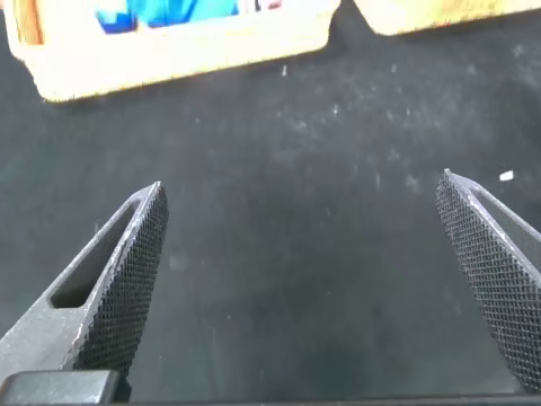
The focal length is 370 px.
(1) distance the spot at pixel (x=180, y=94) and the spot at pixel (x=537, y=120)
(Unit: millimeters) Leave out the unit.
Solution: 494
(2) distance the spot at pixel (x=503, y=45) and the spot at pixel (x=222, y=25)
(Unit: millimeters) Leave out the unit.
Solution: 450
(3) distance the spot at pixel (x=41, y=256) and the spot at pixel (x=320, y=211)
(Unit: millimeters) Leave out the unit.
Solution: 292
(4) How far is the spot at pixel (x=537, y=120) from me, looking through this camera? (Unit: millimeters) Leave out the unit.
Solution: 506
(5) How much distance separates the camera from the spot at pixel (x=41, y=256)? (Unit: millimeters) Leave out the unit.
Solution: 360
(6) The spot at pixel (x=525, y=332) vs the spot at pixel (x=320, y=211): is the first one farther from the camera?
Solution: no
(7) How far does the spot at pixel (x=222, y=25) lie from the point of view of this shot? (Unit: millimeters) Leave out the unit.
Solution: 435
